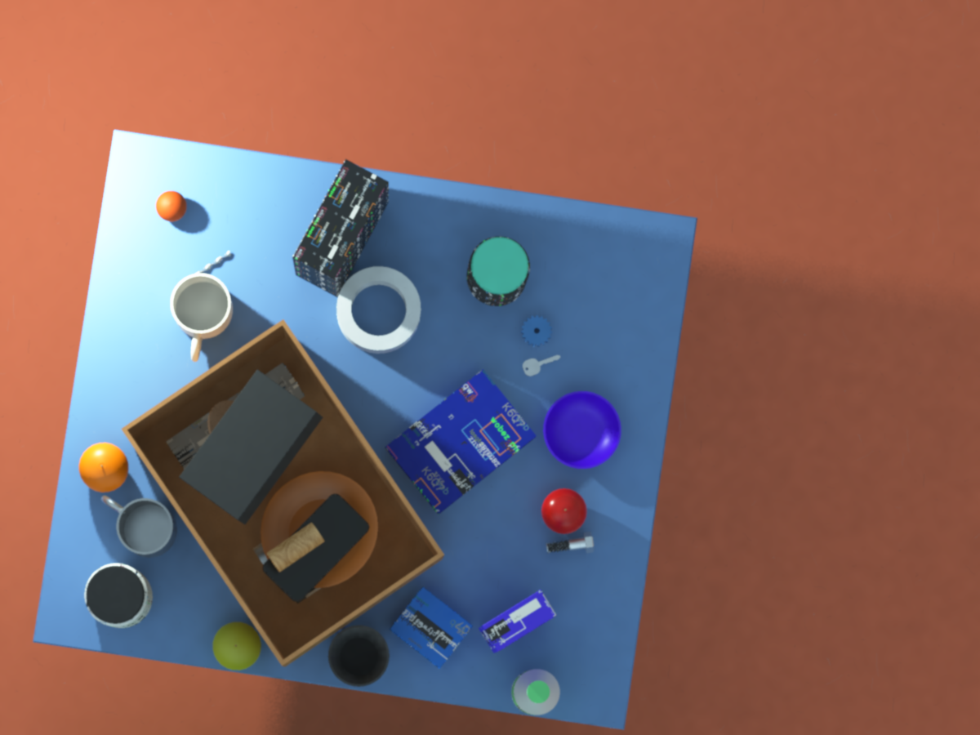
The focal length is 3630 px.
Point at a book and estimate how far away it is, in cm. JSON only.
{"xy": [461, 442], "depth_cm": 496.3}
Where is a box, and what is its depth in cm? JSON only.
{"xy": [517, 621], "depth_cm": 478.1}
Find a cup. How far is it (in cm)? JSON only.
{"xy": [358, 656], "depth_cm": 495.9}
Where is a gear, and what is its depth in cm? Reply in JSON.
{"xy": [539, 326], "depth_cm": 500.0}
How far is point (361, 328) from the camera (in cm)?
500.4
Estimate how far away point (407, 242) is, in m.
5.016
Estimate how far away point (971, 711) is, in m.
5.642
